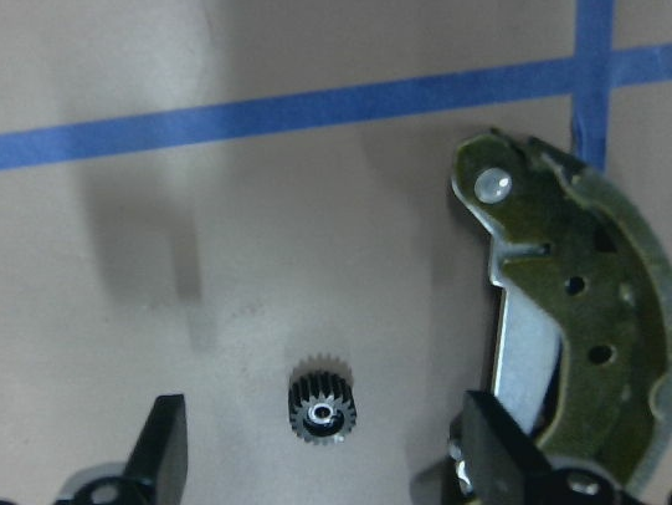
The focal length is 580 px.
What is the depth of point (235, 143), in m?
0.16
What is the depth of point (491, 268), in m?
0.16
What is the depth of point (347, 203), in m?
0.17
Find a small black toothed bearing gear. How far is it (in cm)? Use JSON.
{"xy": [322, 414], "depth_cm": 18.5}
